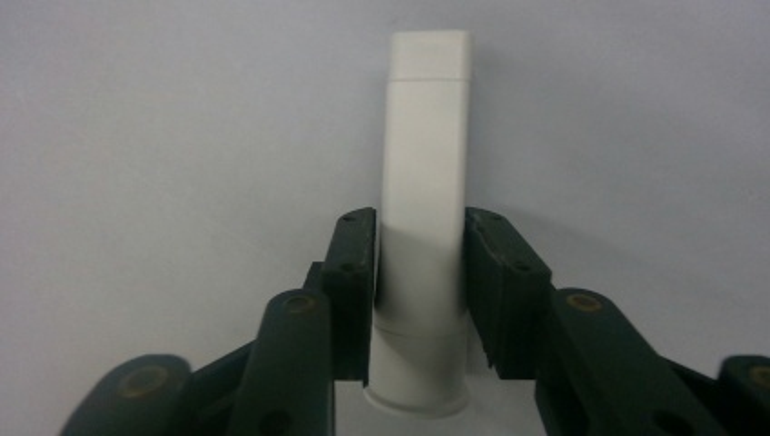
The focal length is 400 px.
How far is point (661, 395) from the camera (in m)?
0.047
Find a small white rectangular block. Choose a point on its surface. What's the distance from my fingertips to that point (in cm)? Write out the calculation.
Where the fingertips would meet: at (415, 240), depth: about 11.2 cm
Small white rectangular block: at (425, 227), depth: about 8.1 cm
Forward = object depth - fingertip depth = 8.1 - 11.2 = -3.1 cm
Right of the fingertips: about 0.0 cm
Down from the fingertips: about -0.4 cm
Straight-line distance = sqrt(forward^2 + right^2 + down^2) = sqrt((-3.1)^2 + 0.0^2 + (-0.4)^2) = 3.1 cm
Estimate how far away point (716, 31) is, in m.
0.097
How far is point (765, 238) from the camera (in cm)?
9.7
